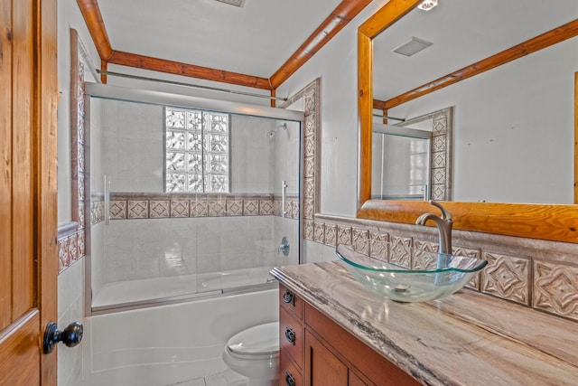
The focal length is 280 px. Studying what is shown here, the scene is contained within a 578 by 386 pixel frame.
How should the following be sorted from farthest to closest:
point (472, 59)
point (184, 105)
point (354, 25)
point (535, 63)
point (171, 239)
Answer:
point (171, 239) → point (184, 105) → point (354, 25) → point (472, 59) → point (535, 63)

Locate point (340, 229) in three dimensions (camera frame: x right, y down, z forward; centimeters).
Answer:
(33, 23, 184)

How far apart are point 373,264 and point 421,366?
2.37 feet

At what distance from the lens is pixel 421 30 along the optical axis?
1312 mm

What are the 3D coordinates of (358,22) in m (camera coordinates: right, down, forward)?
(0.41, -1.01, 1.68)

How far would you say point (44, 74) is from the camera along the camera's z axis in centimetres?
69

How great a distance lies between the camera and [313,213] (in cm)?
218

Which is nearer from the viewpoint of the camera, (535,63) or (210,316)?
(535,63)

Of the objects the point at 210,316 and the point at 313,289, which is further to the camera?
the point at 210,316

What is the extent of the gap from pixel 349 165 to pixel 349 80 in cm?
53

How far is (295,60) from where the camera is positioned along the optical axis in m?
2.35

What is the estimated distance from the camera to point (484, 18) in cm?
105

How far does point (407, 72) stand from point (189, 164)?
6.21 feet

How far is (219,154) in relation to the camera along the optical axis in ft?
8.63

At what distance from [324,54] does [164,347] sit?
233 cm

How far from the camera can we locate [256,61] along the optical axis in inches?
98.7

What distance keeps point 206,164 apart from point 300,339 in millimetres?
1863

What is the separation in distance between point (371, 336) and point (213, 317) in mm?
1645

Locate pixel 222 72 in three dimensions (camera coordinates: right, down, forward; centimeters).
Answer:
(-64, -115, 271)

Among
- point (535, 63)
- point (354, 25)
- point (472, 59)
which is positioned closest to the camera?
point (535, 63)

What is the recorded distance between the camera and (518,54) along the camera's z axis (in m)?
0.94

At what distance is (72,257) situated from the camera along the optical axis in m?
1.49

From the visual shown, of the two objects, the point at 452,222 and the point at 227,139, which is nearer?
the point at 452,222
